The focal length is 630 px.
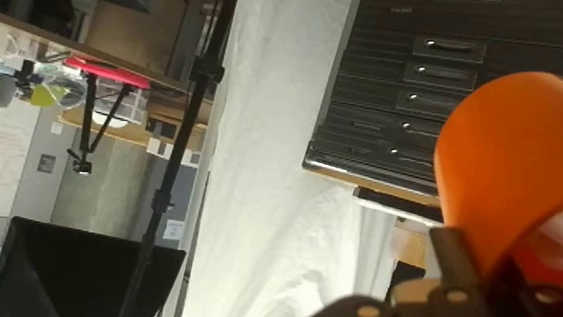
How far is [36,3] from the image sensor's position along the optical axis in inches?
110.36

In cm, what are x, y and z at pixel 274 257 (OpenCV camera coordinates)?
(-2.3, 34.0, 216.1)

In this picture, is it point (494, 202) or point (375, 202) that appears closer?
point (494, 202)

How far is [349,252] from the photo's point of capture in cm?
236.2

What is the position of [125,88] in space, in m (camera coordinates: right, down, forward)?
(-0.615, -0.276, 2.632)

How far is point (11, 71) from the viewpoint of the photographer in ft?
8.12

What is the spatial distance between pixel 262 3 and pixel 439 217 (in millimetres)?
772

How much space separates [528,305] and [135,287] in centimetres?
136.7

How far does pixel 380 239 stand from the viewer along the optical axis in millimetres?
2427

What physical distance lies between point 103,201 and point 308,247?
7.573ft

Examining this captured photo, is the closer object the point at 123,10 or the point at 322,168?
the point at 322,168

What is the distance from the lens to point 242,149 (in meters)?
1.92

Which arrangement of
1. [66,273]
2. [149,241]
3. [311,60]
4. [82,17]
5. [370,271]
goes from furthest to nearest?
[82,17] → [370,271] → [311,60] → [149,241] → [66,273]

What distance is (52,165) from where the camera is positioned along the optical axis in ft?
16.67

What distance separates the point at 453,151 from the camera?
0.608ft

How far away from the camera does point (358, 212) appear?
2317mm

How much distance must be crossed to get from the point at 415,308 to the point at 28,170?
5238mm

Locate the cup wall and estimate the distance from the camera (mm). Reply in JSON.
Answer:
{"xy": [533, 145], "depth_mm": 154}
